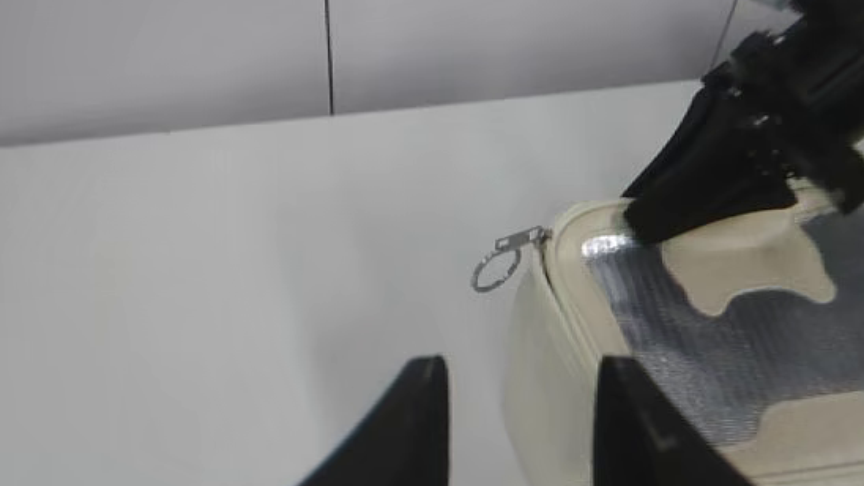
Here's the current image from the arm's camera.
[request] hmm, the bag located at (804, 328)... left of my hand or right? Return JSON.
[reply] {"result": "right"}
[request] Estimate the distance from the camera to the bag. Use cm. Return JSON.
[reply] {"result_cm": 32.3}
